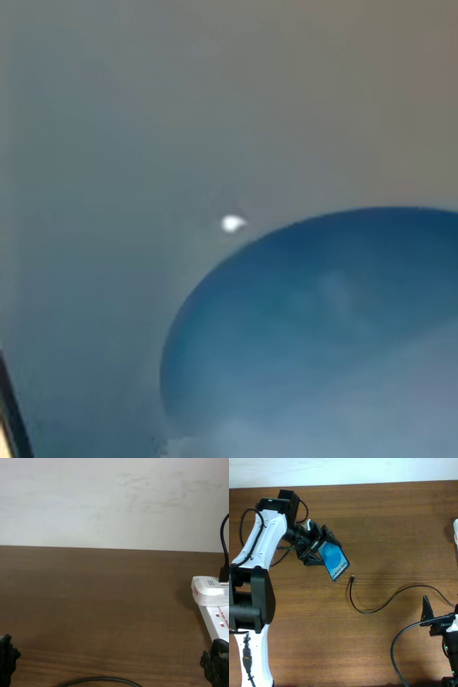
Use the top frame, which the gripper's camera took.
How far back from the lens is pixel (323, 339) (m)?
0.078 m.
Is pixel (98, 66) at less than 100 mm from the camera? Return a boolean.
True
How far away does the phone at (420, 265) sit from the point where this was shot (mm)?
71 mm.
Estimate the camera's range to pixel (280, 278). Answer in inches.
3.0 in.
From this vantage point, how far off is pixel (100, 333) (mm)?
81 mm.
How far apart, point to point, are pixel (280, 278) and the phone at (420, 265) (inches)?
0.5 in.
